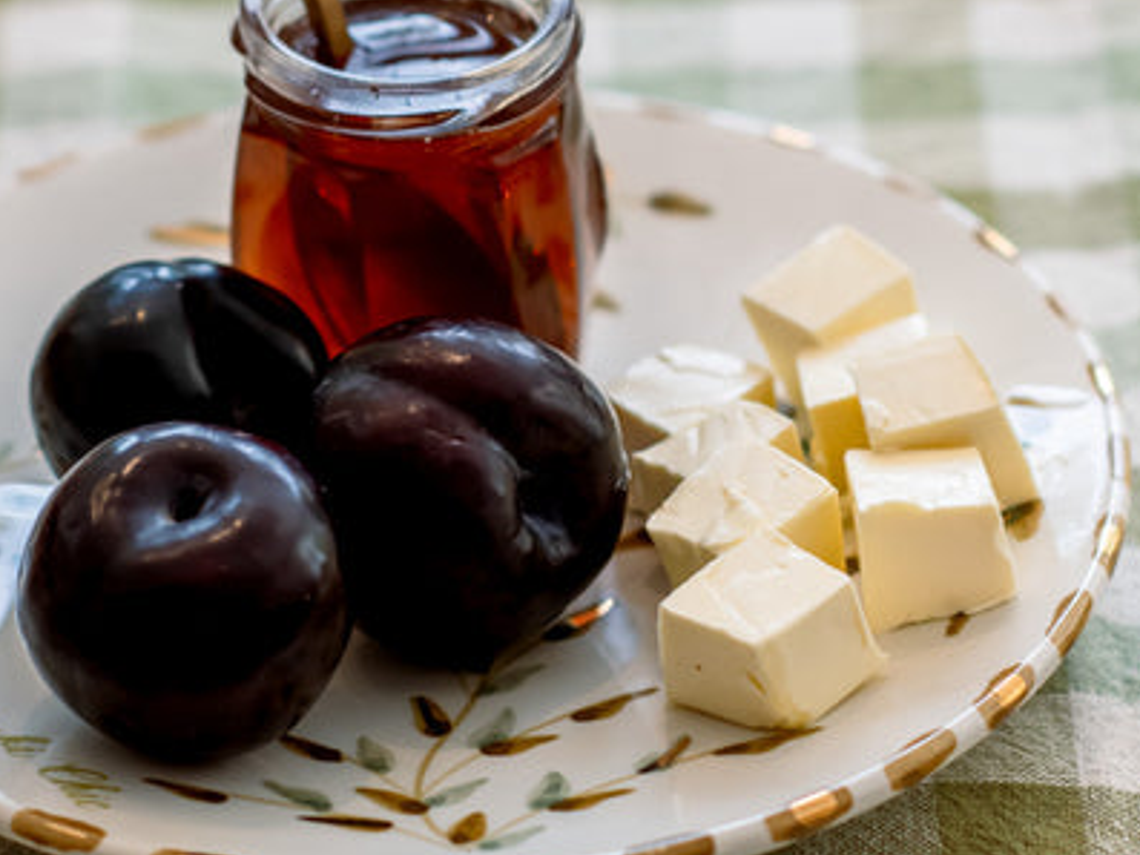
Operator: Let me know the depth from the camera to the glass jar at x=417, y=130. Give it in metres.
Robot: Depth: 0.54 m.
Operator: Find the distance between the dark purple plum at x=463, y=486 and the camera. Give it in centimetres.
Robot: The depth is 50 cm.
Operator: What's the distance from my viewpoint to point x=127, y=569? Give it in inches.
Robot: 19 in, roughly.
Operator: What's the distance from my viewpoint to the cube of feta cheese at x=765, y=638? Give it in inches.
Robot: Somewhere near 19 in.
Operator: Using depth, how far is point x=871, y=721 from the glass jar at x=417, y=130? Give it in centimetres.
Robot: It comes to 11 cm.
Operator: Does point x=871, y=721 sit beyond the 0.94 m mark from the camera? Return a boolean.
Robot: false
